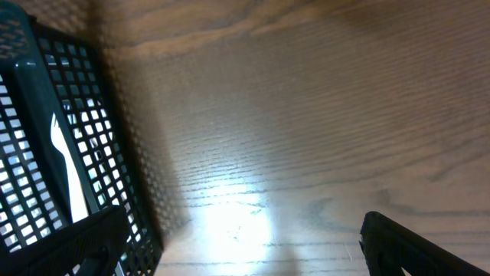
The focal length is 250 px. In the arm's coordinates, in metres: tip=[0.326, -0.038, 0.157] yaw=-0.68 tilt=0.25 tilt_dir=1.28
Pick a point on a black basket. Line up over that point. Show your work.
Black basket: at (53, 84)
Going straight down, the gripper lands at: (259, 139)
Offset right in the image ≈ -0.154 m
Offset up in the image ≈ 0.055 m
Image right, in the arm's axes = (cos(yaw), sin(yaw)) = (cos(-0.68), sin(-0.68)) = (0.778, -0.629)
Image up, in the arm's axes = (-sin(yaw), cos(yaw)) = (0.629, 0.778)
Move = offset right × image right + offset up × image up = -0.154 × (0.778, -0.629) + 0.055 × (0.629, 0.778) = (-0.085, 0.140) m
Goal = tip + move = (0.326, -0.038) + (-0.085, 0.140) = (0.241, 0.102) m
Distance to move = √((-0.085)² + 0.140²) = 0.164 m
Lined up before the move (within 0.02 m)? 0.164 ≥ 0.02, so no
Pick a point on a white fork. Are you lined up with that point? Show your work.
White fork: at (77, 199)
Going straight down, the gripper lands at: (259, 139)
Offset right in the image ≈ -0.214 m
Offset up in the image ≈ -0.077 m
Image right, in the arm's axes = (cos(yaw), sin(yaw)) = (cos(-0.68), sin(-0.68)) = (0.778, -0.629)
Image up, in the arm's axes = (-sin(yaw), cos(yaw)) = (0.629, 0.778)
Move = offset right × image right + offset up × image up = -0.214 × (0.778, -0.629) + (-0.077) × (0.629, 0.778) = (-0.215, 0.075) m
Goal = tip + move = (0.326, -0.038) + (-0.215, 0.075) = (0.111, 0.037) m
Distance to move = √((-0.215)² + 0.075²) = 0.228 m
Lined up (within 0.02 m)? 0.228 ≥ 0.02, so no
